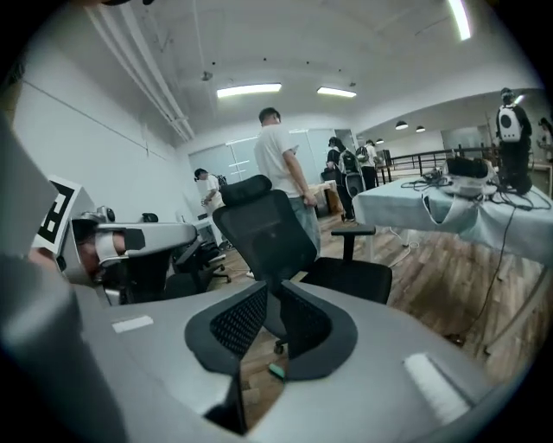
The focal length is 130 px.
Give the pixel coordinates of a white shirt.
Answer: (x=278, y=156)
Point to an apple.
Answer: No apple in view, so I can't say.
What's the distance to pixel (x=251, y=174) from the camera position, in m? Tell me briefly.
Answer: Around 3.18 meters.
